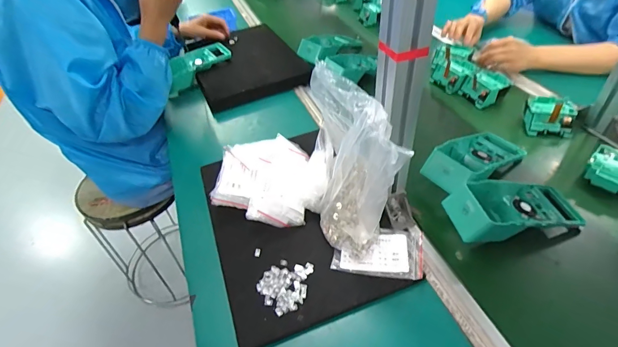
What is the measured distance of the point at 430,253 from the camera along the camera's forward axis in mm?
491

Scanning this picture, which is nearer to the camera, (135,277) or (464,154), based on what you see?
(464,154)

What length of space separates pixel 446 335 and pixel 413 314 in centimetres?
4.2

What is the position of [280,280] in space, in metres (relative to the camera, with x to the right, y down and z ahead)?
(-0.038, 0.143, 0.474)

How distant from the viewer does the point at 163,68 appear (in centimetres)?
74.4

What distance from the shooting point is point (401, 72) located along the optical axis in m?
0.395

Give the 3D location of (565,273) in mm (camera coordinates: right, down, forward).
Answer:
(384, 151, 534)

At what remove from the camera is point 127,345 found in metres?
1.358

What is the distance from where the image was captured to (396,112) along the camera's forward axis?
430 mm

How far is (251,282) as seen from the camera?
478 millimetres

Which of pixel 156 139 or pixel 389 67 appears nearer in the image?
pixel 389 67

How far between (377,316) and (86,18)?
0.695 m

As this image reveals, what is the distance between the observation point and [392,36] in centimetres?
37.2

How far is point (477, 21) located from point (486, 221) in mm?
616

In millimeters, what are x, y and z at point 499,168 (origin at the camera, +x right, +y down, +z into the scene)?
(309, -8, 577)

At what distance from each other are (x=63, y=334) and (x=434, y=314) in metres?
1.511

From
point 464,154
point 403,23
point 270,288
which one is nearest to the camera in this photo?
point 403,23

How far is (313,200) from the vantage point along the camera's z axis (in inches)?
20.88

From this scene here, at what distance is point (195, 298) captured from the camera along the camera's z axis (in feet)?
1.586

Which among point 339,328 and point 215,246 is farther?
point 215,246

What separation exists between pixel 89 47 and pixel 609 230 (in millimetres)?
912

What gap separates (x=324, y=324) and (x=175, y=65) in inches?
30.20

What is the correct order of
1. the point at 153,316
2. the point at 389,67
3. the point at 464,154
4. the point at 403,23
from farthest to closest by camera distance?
1. the point at 153,316
2. the point at 464,154
3. the point at 389,67
4. the point at 403,23
